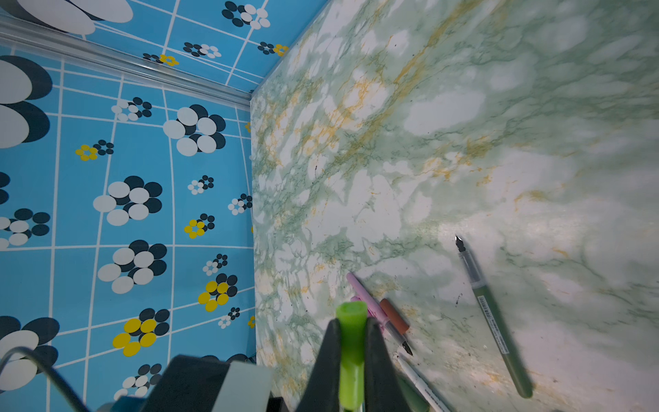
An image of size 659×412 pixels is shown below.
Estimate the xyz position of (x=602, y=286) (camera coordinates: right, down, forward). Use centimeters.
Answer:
(16.9, 5.4, 15.3)

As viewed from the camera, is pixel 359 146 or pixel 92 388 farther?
pixel 92 388

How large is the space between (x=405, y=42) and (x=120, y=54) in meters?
0.65

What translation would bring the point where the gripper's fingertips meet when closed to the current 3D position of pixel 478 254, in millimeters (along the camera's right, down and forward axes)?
(119, -4, 116)

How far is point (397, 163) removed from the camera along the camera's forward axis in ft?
0.91

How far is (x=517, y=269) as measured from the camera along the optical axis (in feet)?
0.62

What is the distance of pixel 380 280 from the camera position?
295mm

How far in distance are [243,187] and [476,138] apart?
663 mm

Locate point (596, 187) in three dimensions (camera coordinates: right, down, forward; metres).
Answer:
(0.168, -0.008, 0.156)

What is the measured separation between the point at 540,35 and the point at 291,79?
0.42m

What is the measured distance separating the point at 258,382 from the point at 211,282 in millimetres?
640

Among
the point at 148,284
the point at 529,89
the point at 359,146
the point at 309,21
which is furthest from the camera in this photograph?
the point at 148,284

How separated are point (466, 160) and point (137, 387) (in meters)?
0.78

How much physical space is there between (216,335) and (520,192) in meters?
0.75

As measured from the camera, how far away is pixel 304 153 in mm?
435

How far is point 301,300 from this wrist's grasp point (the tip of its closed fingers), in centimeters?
37.9

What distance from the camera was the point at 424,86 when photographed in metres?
0.25

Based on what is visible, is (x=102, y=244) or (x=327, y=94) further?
(x=102, y=244)

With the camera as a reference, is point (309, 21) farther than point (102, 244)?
No

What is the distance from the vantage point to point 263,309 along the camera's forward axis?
0.57 meters

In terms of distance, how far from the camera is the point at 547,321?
0.569 ft

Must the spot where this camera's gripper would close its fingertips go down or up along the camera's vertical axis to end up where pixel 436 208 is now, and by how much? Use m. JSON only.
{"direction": "up", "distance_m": 0.042}

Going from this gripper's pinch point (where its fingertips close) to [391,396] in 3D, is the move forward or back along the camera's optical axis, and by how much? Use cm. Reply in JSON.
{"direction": "back", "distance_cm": 3.6}

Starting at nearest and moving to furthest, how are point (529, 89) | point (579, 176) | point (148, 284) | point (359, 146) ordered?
point (579, 176)
point (529, 89)
point (359, 146)
point (148, 284)

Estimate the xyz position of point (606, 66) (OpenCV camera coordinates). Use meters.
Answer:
(0.172, -0.084, 0.153)

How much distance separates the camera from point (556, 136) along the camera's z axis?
0.17m

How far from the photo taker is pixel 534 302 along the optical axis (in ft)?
0.59
